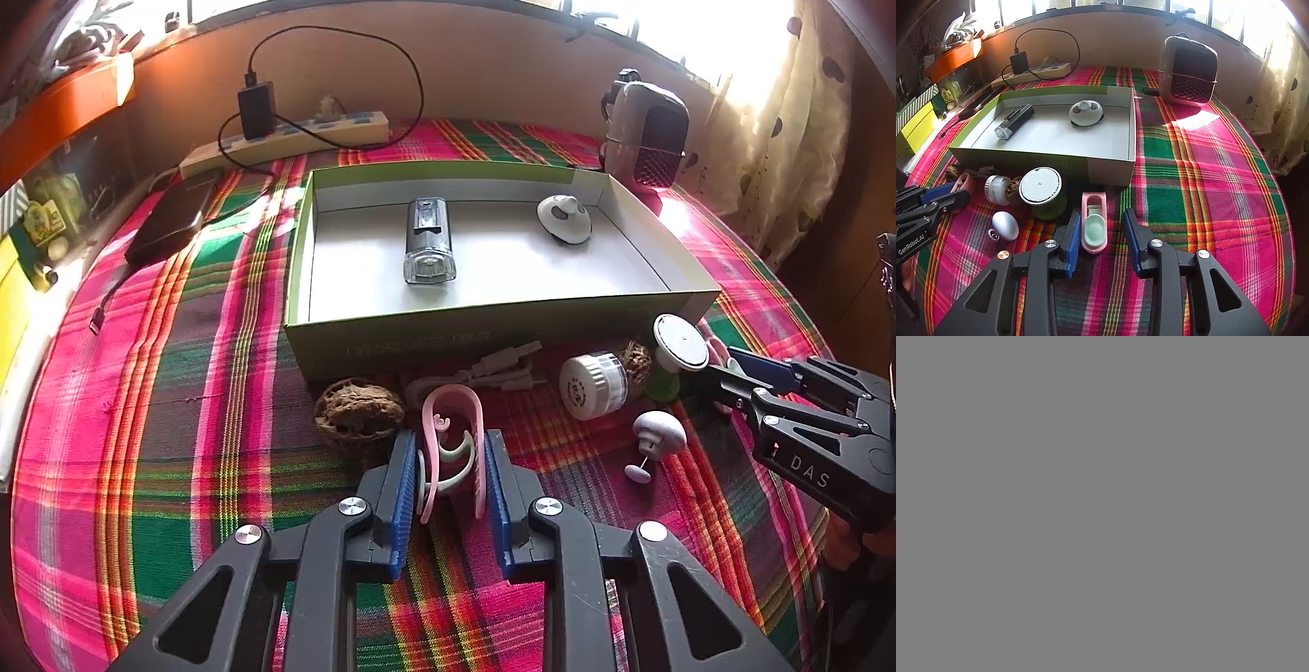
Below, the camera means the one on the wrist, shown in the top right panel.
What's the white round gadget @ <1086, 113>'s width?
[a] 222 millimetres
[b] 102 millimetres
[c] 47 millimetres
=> [c] 47 millimetres
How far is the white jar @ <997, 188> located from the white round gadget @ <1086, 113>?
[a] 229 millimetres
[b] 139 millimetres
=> [b] 139 millimetres
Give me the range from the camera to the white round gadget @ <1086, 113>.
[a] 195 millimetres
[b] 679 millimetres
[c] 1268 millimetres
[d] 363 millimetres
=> [a] 195 millimetres
